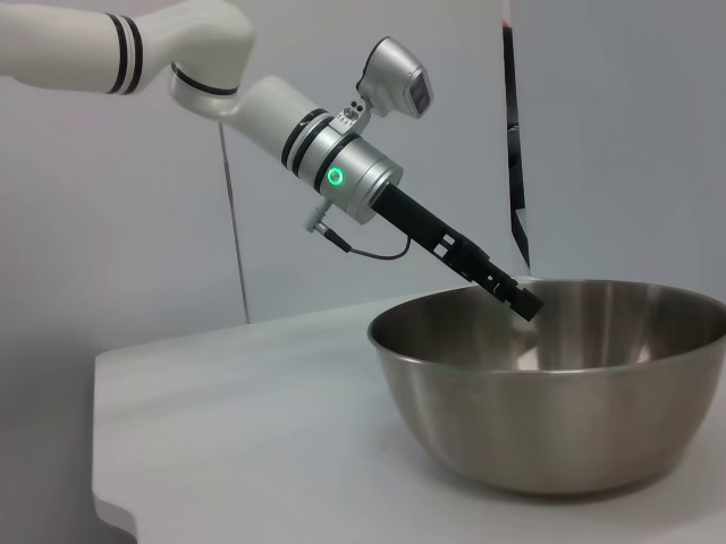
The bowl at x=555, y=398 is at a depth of 36.7 centimeters.
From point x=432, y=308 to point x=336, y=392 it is 12.8 centimeters.
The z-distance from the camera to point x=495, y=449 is 39.2 centimeters.
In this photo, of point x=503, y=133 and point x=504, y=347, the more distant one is point x=503, y=133.
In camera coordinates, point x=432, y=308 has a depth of 55.3 centimeters.
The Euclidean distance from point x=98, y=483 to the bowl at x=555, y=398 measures 31.7 centimeters.
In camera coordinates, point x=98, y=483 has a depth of 47.9 centimeters.
